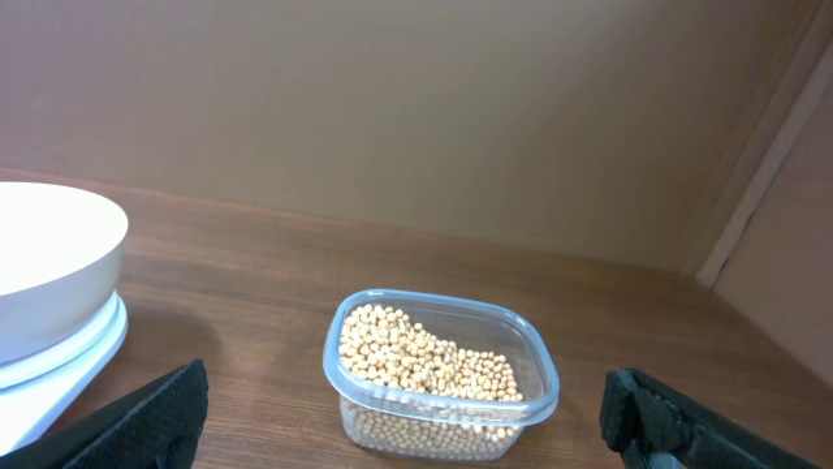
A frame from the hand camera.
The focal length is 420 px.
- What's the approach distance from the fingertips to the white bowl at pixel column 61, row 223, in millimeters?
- 235 millimeters
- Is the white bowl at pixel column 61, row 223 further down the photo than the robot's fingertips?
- no
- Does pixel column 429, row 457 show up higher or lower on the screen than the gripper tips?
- lower
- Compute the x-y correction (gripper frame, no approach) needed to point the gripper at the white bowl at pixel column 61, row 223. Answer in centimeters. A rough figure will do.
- left by 28 centimeters and down by 6 centimeters
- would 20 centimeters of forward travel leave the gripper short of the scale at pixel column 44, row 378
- no
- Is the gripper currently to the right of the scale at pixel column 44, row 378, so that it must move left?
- yes
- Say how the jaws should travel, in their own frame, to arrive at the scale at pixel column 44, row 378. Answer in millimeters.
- left by 237 millimeters, down by 125 millimeters and forward by 133 millimeters
